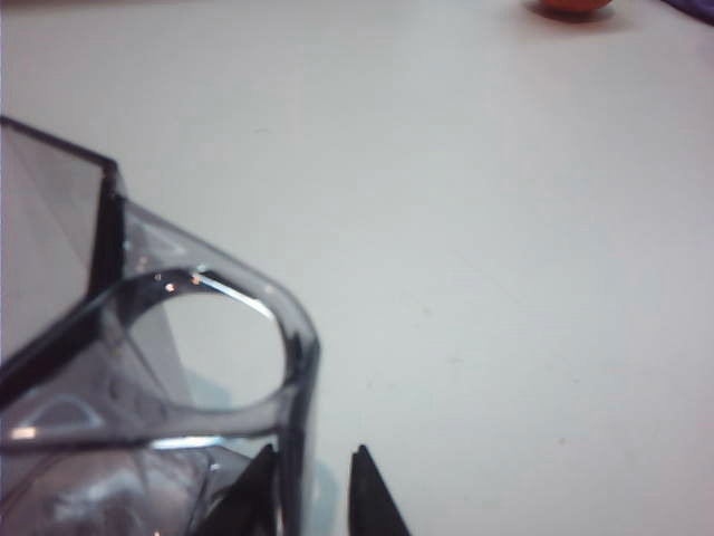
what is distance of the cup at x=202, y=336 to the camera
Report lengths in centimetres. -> ~18.7 centimetres
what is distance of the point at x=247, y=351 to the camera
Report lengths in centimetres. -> ~18.4 centimetres
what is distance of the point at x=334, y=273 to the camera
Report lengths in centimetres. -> ~21.3 centimetres
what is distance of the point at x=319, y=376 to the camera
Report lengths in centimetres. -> ~17.8 centimetres
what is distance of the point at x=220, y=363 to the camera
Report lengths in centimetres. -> ~18.0 centimetres
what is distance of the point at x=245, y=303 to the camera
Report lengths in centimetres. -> ~19.9 centimetres
